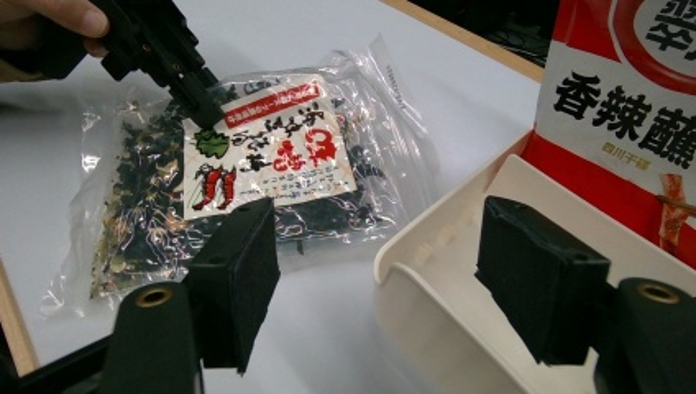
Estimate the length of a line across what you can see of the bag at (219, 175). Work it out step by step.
Physical size ≈ 29.7 cm
Edge pixels: (74, 209), (424, 129)
Size in pixels = √((424 - 74)² + (209 - 129)²) = 359 px
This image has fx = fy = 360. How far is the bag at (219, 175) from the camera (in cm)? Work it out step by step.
Depth = focal length × physical size / size in pixels = 360 × 29.7 / 359 = 29.8 cm
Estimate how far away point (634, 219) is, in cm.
21.4
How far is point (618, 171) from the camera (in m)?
0.216
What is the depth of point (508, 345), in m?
0.220
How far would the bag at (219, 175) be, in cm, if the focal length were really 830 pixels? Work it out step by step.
Depth = focal length × physical size / size in pixels = 830 × 29.7 / 359 = 68.7 cm
